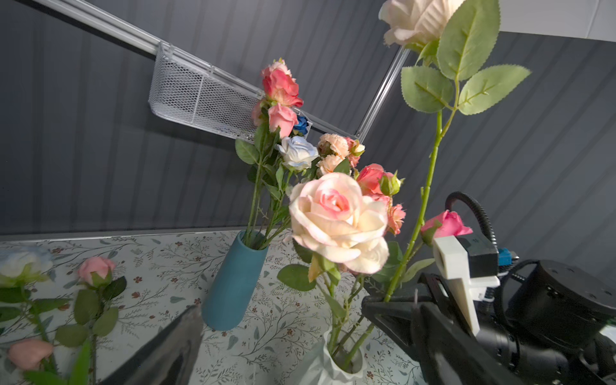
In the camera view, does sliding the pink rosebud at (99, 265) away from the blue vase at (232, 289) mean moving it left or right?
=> left
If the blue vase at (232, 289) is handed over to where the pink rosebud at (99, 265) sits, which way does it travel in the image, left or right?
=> left
